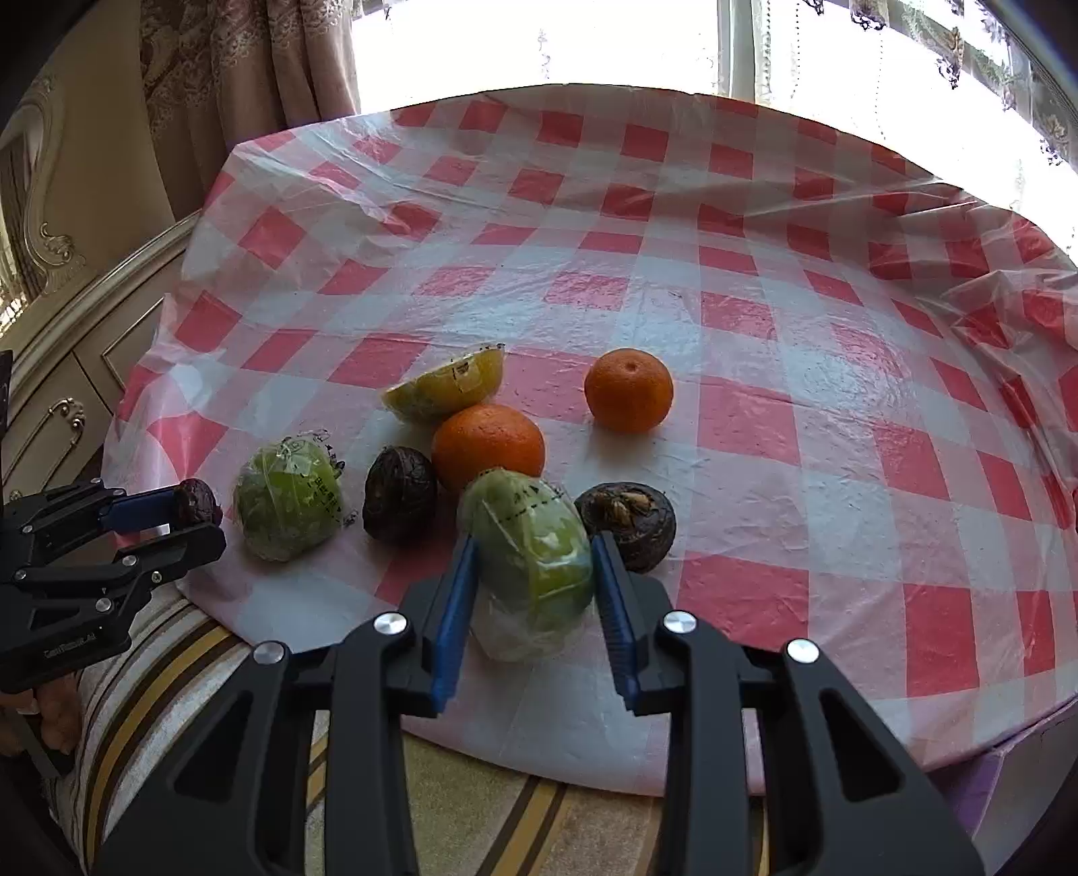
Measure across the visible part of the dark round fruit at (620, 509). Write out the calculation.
Real size ~ 3.6 cm
Edge pixels: (594, 487), (667, 551)
Apparent size = sqrt((667 - 594)**2 + (551 - 487)**2) = 97 px
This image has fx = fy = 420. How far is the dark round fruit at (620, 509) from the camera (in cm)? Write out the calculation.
Depth = focal length * real size / apparent size = 420 * 3.6 / 97 = 15.6 cm
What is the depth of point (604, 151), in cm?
43.1
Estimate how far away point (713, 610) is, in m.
0.136
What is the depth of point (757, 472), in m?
0.176
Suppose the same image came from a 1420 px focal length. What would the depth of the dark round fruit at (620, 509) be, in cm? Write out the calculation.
Depth = focal length * real size / apparent size = 1420 * 3.6 / 97 = 52.7 cm
